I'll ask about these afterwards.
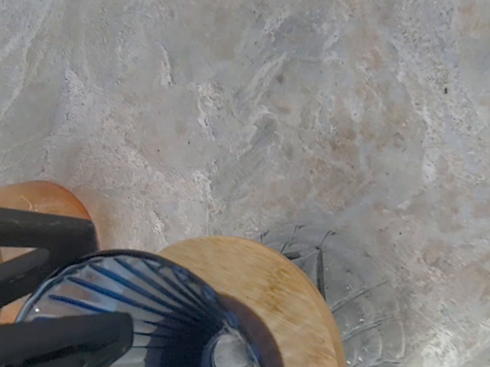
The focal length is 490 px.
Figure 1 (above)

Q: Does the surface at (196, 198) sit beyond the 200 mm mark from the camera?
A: yes
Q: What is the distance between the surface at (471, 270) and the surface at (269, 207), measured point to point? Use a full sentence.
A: The distance from the surface at (471, 270) to the surface at (269, 207) is 116 mm.
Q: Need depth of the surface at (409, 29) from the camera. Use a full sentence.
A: From the look of it, the surface at (409, 29) is 269 mm from the camera.
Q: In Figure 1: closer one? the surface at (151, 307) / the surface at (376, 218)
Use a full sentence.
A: Weighing the surface at (151, 307) against the surface at (376, 218) for camera distance, the nearer is the surface at (151, 307).
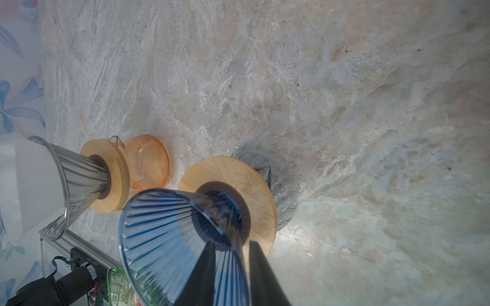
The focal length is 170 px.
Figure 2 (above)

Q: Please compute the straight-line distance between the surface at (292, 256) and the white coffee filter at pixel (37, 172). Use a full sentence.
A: The distance from the surface at (292, 256) to the white coffee filter at pixel (37, 172) is 300 mm.
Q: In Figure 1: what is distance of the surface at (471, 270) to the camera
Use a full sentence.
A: The camera is separated from the surface at (471, 270) by 245 mm.
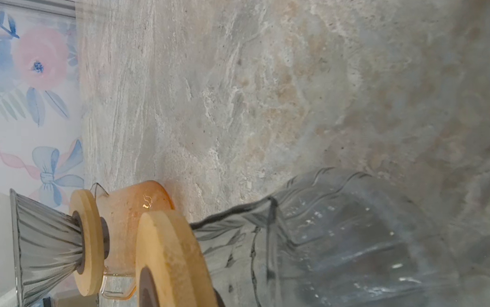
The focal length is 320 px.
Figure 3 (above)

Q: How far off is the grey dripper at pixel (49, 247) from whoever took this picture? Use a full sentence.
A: The z-distance from the camera to the grey dripper at pixel (49, 247) is 245 mm.
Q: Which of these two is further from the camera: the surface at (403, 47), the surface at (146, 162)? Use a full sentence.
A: Of the surface at (403, 47) and the surface at (146, 162), the more distant from the viewpoint is the surface at (146, 162).
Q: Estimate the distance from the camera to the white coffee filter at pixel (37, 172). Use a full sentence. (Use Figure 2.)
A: The z-distance from the camera to the white coffee filter at pixel (37, 172) is 160 mm.
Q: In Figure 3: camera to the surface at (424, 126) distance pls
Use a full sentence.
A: Looking through the camera, the surface at (424, 126) is about 156 mm away.
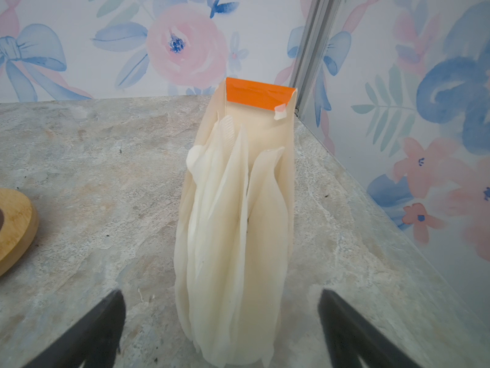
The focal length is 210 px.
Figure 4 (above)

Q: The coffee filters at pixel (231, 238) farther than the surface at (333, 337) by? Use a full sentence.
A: From the viewpoint, the coffee filters at pixel (231, 238) are farther than the surface at (333, 337) by approximately 25 mm.
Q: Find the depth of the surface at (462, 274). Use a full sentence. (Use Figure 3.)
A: The camera is separated from the surface at (462, 274) by 145 mm.
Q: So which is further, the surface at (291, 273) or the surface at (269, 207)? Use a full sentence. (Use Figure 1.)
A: When the surface at (291, 273) and the surface at (269, 207) are compared by camera distance, the farther is the surface at (269, 207).
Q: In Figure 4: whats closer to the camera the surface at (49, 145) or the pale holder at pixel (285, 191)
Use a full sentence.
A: Of the surface at (49, 145) and the pale holder at pixel (285, 191), nearest the camera position is the pale holder at pixel (285, 191).
